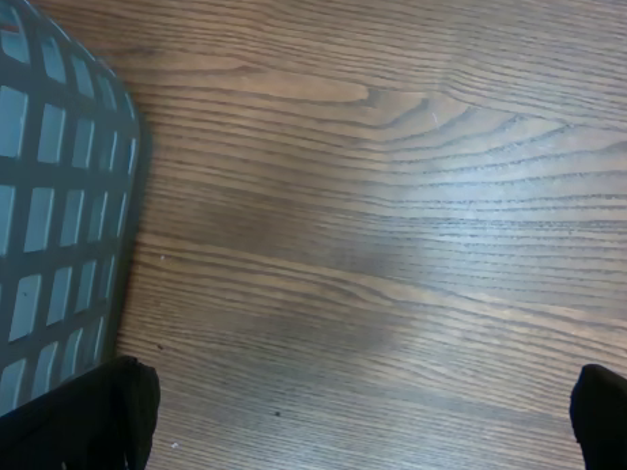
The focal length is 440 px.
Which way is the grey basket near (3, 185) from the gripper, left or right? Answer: left
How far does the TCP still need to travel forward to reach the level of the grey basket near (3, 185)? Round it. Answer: 3 in
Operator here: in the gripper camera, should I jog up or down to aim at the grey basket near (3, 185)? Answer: up
